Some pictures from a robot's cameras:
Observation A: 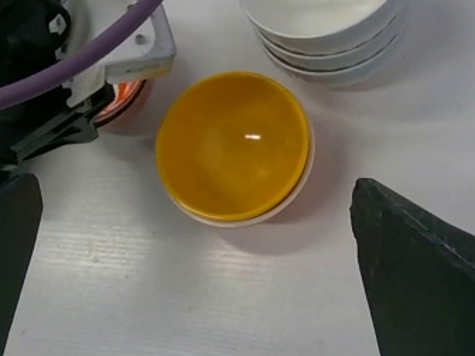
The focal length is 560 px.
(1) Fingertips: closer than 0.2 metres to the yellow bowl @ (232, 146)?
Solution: No.
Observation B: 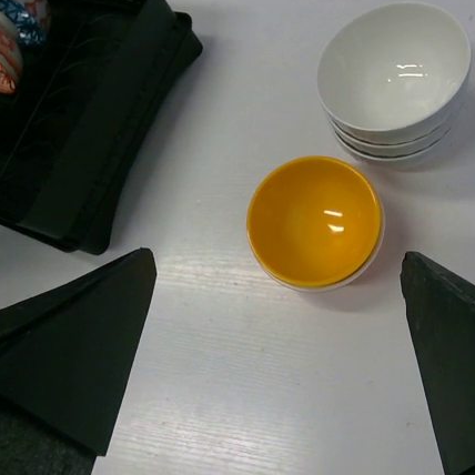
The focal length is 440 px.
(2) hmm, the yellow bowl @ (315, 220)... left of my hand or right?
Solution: Right.
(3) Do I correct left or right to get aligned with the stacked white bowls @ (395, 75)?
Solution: Right.
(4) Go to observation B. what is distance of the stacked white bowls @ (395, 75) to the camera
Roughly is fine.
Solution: 0.37 metres.
